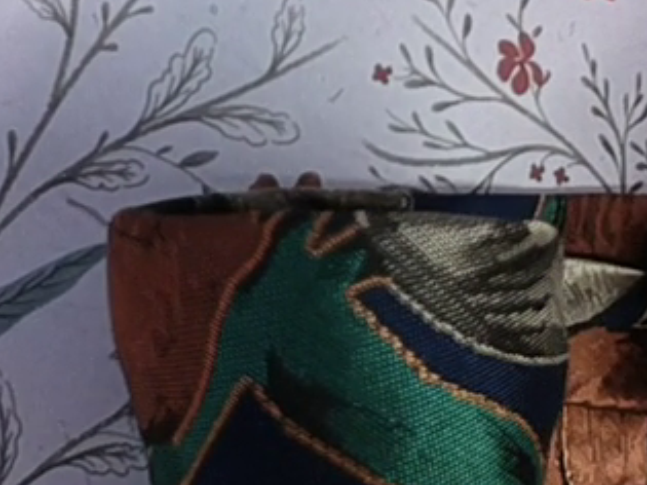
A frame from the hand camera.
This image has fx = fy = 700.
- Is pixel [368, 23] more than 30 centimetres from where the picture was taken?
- No.
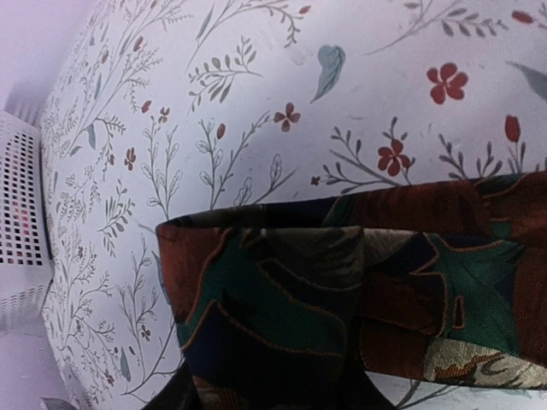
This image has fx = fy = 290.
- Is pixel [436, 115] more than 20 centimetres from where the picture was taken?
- No.
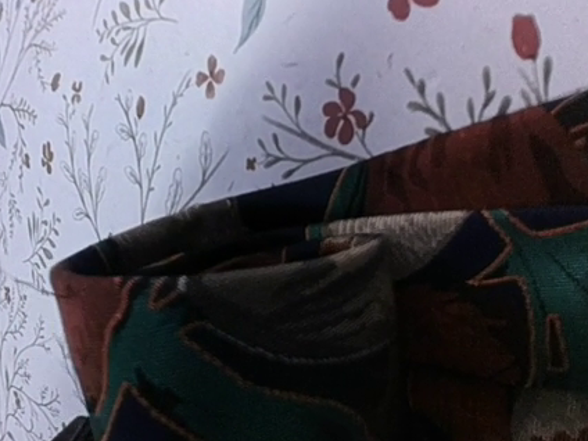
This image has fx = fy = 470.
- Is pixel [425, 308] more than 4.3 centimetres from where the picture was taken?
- Yes.
